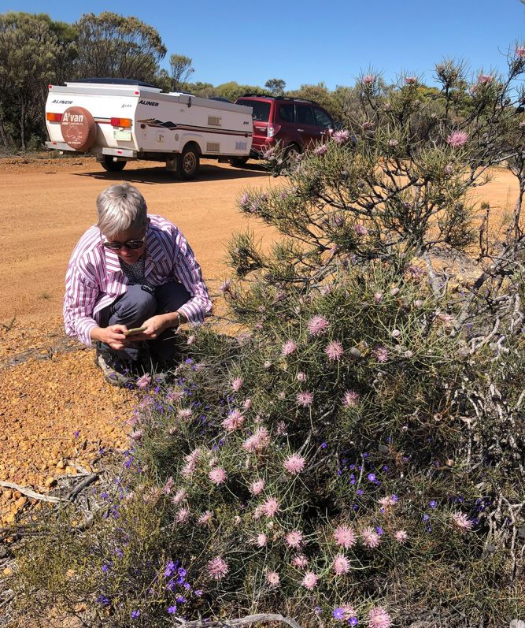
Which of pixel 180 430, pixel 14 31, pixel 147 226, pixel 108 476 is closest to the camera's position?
pixel 180 430

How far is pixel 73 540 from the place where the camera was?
167cm

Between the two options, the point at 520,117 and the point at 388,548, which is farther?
the point at 520,117

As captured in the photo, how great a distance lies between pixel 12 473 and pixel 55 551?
939 millimetres

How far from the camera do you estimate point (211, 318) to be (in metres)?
3.62

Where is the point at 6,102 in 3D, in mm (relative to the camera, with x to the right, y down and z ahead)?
(-7255, -6005, 15797)

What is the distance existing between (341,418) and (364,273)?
606 millimetres

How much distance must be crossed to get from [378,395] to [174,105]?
11114mm

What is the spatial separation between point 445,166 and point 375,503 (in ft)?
4.24

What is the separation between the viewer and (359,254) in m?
2.45

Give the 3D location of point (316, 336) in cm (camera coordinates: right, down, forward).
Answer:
(16, 7, 164)

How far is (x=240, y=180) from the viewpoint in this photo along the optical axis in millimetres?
13469

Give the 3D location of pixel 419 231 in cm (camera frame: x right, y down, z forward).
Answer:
(70, -37, 248)

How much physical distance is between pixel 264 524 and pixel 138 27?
25108 millimetres

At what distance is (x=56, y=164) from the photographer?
1371 cm

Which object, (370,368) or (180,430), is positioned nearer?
(370,368)

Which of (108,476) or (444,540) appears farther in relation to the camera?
(108,476)

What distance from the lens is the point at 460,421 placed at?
197 centimetres

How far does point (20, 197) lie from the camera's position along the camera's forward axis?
9.09m

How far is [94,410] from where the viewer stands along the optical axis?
9.58 feet

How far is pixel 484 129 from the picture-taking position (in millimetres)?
2572

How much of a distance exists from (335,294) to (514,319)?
2.32 ft

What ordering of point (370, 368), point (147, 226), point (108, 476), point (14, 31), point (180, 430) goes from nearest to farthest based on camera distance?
point (370, 368), point (180, 430), point (108, 476), point (147, 226), point (14, 31)
